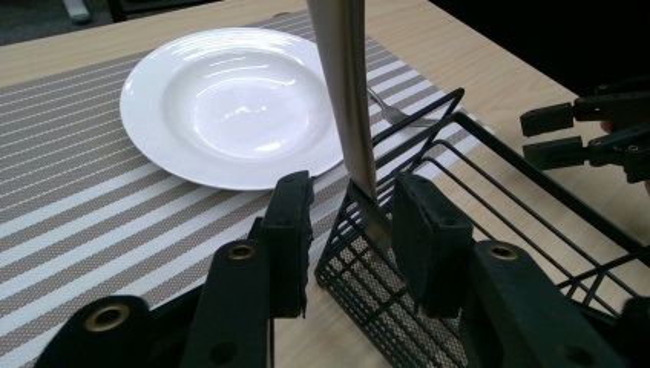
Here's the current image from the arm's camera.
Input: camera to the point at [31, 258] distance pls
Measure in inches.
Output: The depth is 8.8 in.
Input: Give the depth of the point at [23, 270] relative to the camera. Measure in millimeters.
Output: 217 mm, roughly.
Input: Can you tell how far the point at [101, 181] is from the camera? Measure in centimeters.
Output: It's 26.3 cm away.
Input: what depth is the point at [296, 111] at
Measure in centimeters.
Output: Approximately 33.2 cm.
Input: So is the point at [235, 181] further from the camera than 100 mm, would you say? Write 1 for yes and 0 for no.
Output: 1
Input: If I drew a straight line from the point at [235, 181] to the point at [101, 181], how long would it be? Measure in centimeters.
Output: My estimate is 11.4 cm.
